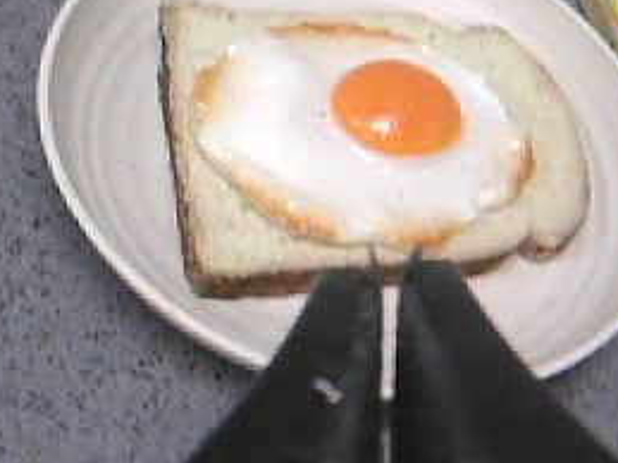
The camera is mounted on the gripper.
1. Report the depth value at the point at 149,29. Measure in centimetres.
38.1 cm
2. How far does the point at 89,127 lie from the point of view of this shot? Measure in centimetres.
34.9 cm
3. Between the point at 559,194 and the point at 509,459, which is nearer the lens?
the point at 509,459
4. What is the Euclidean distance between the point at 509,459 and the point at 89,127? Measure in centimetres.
28.3 cm
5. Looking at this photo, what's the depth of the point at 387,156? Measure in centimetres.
34.6 cm
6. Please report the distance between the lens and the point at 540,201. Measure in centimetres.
36.0 cm
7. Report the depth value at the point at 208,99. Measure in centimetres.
34.4 cm
